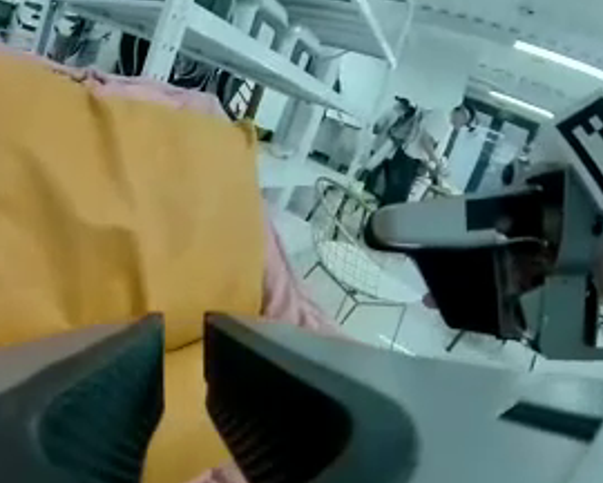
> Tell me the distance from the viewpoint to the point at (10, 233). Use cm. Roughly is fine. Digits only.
23
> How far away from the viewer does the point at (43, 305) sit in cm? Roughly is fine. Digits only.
27
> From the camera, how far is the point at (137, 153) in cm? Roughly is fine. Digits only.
35
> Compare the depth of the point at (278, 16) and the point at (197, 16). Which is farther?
point at (278, 16)
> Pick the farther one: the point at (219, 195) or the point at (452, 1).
point at (452, 1)
